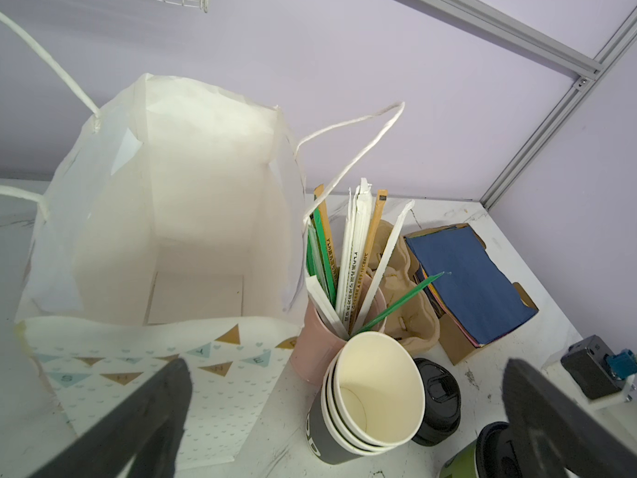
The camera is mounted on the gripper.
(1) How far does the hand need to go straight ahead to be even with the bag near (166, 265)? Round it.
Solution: about 27 centimetres
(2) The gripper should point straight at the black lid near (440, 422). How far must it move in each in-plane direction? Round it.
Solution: right 11 centimetres, down 31 centimetres
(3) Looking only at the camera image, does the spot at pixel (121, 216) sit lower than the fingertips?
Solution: no
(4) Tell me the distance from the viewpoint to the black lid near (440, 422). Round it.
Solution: about 38 centimetres
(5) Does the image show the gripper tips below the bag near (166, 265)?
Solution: yes
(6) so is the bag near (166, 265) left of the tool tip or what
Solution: yes
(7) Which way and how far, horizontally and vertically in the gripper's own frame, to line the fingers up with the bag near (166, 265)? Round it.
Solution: left 25 centimetres, down 17 centimetres
